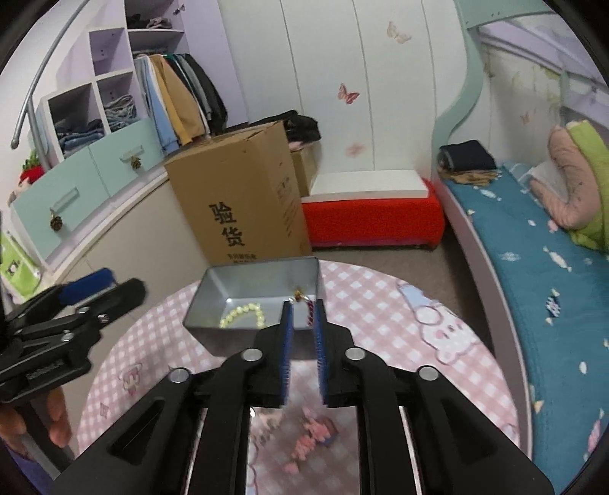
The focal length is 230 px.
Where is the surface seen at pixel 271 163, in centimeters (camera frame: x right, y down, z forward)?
(-10.7, -33.2, 82.7)

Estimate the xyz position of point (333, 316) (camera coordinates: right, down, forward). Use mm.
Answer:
(41, 77, 278)

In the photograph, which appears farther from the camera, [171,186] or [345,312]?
[171,186]

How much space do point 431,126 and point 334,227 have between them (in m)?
0.884

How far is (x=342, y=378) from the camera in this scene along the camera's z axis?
7.1cm

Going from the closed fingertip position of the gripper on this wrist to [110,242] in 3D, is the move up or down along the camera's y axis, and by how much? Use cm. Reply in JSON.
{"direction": "up", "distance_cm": 7.5}

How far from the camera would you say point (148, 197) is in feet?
2.581

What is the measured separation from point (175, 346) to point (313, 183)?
49.22 inches

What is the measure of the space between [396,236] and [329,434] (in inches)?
48.48

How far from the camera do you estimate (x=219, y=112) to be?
113.0cm

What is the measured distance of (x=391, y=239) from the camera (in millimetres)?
1277

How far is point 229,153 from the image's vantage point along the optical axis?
2.391ft

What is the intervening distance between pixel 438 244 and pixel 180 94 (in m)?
1.698

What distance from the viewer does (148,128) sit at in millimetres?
806

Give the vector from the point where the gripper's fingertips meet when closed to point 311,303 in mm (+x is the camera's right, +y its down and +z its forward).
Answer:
(14, 27, 164)

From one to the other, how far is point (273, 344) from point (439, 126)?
1.511m

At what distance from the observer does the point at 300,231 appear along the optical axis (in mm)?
1172

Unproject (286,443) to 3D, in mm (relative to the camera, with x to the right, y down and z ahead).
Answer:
(-13, 180, 170)

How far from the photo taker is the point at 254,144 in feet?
2.336

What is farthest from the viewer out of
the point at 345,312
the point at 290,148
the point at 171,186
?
the point at 290,148

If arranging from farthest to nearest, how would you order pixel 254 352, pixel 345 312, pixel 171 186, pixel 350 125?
1. pixel 350 125
2. pixel 171 186
3. pixel 345 312
4. pixel 254 352

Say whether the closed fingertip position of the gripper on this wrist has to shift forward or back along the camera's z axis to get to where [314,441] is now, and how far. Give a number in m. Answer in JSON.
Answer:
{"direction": "forward", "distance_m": 0.037}

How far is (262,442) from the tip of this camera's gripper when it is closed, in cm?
15.8

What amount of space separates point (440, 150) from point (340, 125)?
0.616 meters

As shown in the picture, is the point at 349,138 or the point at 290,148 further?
the point at 349,138

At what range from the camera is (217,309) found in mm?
298

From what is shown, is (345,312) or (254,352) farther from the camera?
(345,312)
